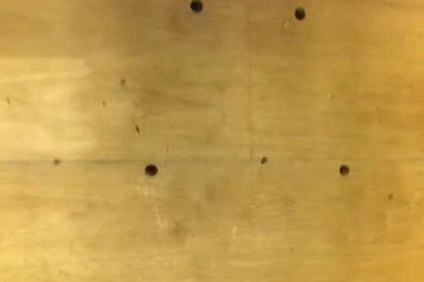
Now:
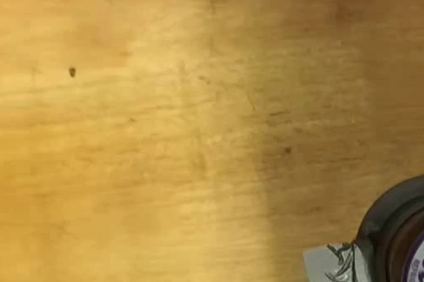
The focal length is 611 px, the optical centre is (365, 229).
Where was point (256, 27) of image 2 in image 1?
[108, 236]
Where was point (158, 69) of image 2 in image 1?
[24, 264]
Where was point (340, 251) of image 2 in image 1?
out of view
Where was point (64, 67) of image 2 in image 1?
out of view
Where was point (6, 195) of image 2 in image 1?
out of view
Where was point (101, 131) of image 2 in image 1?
out of view
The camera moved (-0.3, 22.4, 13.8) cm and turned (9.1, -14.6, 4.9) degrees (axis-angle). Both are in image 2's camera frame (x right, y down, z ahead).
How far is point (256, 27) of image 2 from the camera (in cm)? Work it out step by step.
In image 1: (108, 236)
Lens distortion: small
With the camera's turn undone = (108, 236) rotated by (-9.1, 14.6, -4.9) degrees = (280, 345)
Shift in y = 345 − 27 = 318 px
Pixels from centre = 345 − 229 = 116 px
Depth = (focal length × move down − pixels from centre × move ahead) / shift = (611 × 22.4 − 116 × 13.8) / 318 = (13686.4 − 1600.8) / 318 = 12085.6 / 318 = 38.0 cm
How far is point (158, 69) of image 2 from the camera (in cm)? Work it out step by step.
In image 1: (24, 264)
Lens distortion: small
With the camera's turn undone = (24, 264) rotated by (-9.1, 14.6, -4.9) degrees = (209, 376)
Shift in y = 376 − 69 = 307 px
Pixels from centre = 376 − 229 = 147 px
Depth = (focal length × move down − pixels from centre × move ahead) / shift = (611 × 22.4 − 147 × 13.8) / 307 = (13686.4 − 2028.6) / 307 = 11657.8 / 307 = 38.0 cm
